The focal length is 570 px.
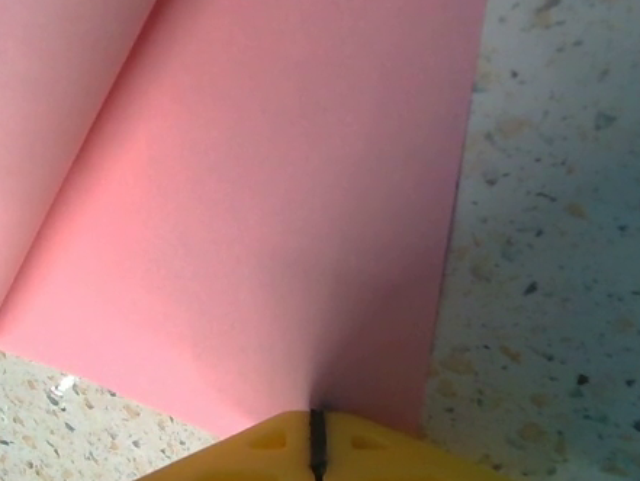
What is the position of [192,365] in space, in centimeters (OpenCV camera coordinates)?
(-2.3, 2.2, 10.1)

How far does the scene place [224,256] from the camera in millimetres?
87

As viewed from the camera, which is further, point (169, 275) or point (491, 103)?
point (169, 275)

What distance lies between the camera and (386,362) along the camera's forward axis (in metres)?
0.08

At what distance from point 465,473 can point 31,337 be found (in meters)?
0.10

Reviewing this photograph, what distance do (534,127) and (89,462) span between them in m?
0.12

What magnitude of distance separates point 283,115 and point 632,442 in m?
0.06

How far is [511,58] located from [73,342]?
0.320ft

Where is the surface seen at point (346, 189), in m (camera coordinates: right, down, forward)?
(0.003, -0.007, 0.074)

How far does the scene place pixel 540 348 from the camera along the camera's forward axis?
0.235 ft

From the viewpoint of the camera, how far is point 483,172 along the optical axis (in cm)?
6.6

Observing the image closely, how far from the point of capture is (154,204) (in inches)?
3.50

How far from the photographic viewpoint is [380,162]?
7.0cm

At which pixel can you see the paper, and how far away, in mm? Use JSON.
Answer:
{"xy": [269, 167], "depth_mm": 77}

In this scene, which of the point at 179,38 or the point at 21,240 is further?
the point at 21,240

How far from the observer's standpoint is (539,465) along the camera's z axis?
0.258 ft

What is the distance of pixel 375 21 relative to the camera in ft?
0.21

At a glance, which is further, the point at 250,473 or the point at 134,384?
the point at 134,384
